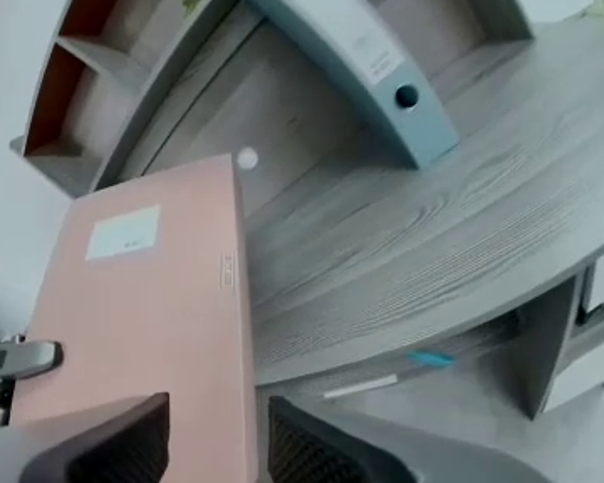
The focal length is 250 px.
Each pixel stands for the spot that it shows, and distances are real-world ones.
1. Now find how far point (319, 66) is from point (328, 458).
506 millimetres
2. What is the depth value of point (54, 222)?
627 millimetres
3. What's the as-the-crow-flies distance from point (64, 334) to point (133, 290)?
83 millimetres
